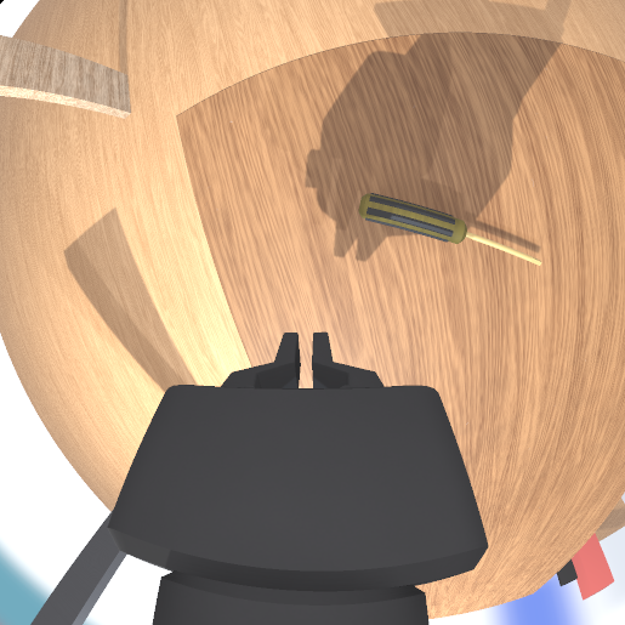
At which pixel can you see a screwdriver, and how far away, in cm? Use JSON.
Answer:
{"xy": [424, 222], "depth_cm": 15.0}

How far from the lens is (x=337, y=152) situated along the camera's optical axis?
0.161 m

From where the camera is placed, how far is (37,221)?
1.260 meters

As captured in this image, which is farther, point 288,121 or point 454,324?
point 454,324

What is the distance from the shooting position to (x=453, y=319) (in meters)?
0.181

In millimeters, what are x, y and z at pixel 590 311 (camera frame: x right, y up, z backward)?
(234, 2, -152)

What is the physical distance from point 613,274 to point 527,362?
118mm

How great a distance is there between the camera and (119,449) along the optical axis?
5.984 feet

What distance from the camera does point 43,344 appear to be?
1.657 meters

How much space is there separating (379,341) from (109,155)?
5.260ft

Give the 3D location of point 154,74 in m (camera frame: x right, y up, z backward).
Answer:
(-0.772, 1.146, -0.845)

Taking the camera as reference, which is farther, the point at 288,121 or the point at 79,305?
the point at 79,305

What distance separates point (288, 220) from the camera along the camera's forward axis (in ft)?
0.597

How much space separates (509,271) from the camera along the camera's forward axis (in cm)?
16.2

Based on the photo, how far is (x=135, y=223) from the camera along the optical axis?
1.106 meters

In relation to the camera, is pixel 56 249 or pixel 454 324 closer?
pixel 454 324

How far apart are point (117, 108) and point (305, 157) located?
1413 mm

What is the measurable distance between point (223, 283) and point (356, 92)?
16.8 cm
